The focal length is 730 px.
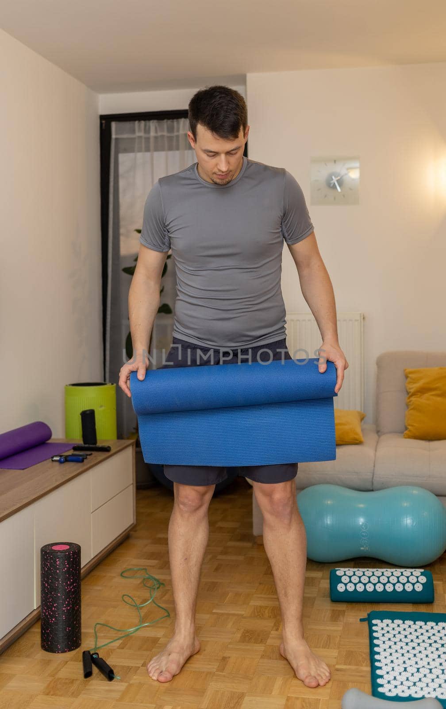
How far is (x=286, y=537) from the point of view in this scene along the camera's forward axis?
202 centimetres

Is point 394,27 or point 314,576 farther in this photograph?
point 394,27

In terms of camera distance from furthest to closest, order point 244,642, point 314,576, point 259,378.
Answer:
point 314,576 → point 244,642 → point 259,378

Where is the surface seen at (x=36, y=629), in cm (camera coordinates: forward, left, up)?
(238, 61, -90)

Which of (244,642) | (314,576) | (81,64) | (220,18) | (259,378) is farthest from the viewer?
(81,64)

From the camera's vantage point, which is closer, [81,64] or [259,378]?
[259,378]

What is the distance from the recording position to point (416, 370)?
362 centimetres

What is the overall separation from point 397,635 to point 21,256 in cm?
237

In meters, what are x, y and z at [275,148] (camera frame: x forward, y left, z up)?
(4.24, -0.31, 1.20)

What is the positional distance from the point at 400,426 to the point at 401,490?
2.82 feet

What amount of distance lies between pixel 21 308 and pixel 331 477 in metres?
1.66

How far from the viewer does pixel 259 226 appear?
1924 millimetres

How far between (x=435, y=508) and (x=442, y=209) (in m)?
2.01

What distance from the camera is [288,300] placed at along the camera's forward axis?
426 centimetres

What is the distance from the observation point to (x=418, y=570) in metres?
2.51

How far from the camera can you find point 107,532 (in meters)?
3.02

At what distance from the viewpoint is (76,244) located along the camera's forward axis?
4.19 m

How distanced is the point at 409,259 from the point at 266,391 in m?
2.59

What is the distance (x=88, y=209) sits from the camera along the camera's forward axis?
4402 millimetres

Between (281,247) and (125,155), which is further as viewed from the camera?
(125,155)

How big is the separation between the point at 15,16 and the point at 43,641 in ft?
8.47

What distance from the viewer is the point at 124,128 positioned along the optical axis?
4527 millimetres

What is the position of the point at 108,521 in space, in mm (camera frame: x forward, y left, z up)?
(3039, 477, -695)
